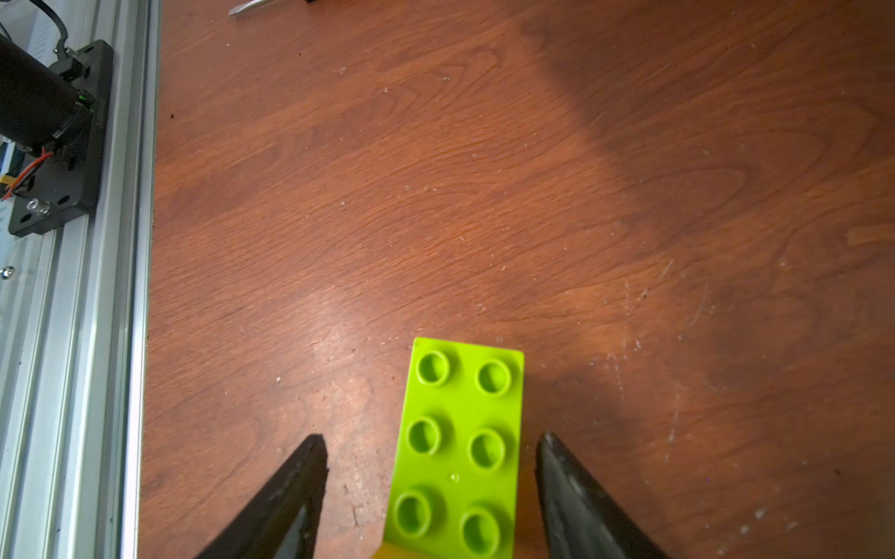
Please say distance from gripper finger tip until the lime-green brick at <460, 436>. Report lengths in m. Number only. 0.018
